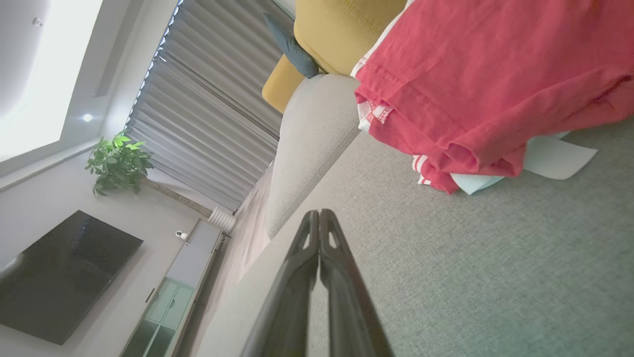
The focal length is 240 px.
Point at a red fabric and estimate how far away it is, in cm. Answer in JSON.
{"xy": [494, 72], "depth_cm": 13.7}
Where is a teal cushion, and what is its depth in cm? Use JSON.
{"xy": [298, 56], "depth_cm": 166.0}
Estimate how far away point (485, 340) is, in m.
0.129
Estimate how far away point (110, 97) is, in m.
3.296
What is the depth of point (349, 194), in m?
0.314
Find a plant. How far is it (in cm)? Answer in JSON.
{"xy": [120, 162], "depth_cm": 295.2}
